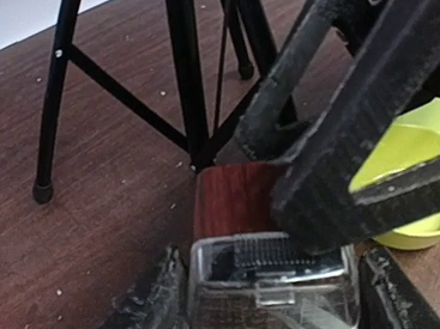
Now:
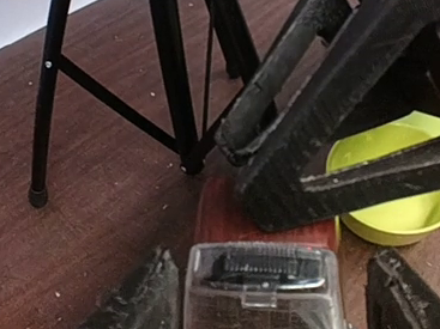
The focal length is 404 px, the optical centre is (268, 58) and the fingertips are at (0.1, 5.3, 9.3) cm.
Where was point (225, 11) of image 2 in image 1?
[245, 1]
